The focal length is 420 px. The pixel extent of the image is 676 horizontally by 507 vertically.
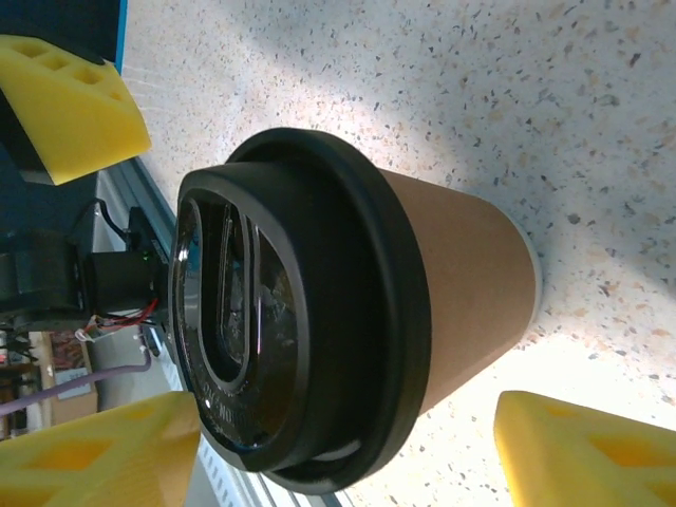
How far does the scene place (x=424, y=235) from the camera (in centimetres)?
9.1

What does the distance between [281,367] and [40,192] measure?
71.4cm

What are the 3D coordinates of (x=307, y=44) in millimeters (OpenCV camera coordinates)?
(-18, -121, 233)

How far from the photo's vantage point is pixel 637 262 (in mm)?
121

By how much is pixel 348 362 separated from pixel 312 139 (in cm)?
4.7

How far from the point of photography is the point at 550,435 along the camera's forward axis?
0.228ft

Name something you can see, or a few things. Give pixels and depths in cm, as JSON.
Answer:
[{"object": "cup", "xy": [465, 286], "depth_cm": 9.9}]

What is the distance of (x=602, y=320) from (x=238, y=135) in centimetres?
25.5

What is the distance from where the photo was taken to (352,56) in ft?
0.676

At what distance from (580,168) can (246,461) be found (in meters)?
0.129

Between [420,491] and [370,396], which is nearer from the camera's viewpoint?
[370,396]

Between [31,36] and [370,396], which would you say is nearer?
[370,396]

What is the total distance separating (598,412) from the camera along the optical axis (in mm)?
77

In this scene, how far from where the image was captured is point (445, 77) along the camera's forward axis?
0.167 metres

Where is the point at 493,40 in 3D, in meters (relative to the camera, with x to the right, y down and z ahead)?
(0.056, -0.080, 0.150)

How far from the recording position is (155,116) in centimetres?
43.3

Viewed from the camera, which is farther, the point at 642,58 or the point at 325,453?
the point at 642,58

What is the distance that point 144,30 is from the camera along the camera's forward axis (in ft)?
1.463
